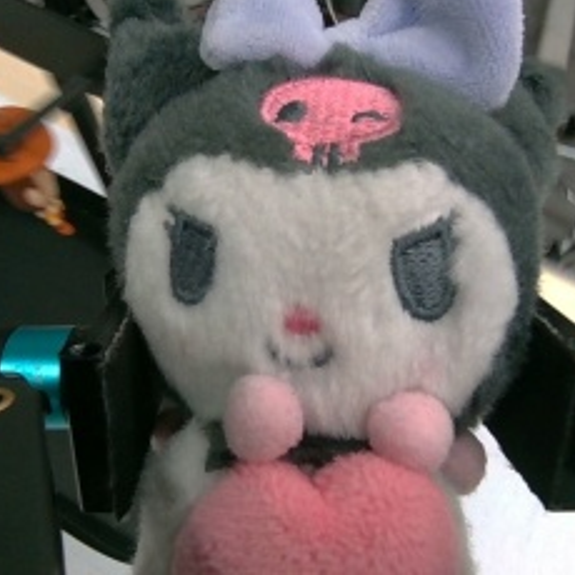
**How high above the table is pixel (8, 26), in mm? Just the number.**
183

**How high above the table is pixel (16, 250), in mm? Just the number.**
0

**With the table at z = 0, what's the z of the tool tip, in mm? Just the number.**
194

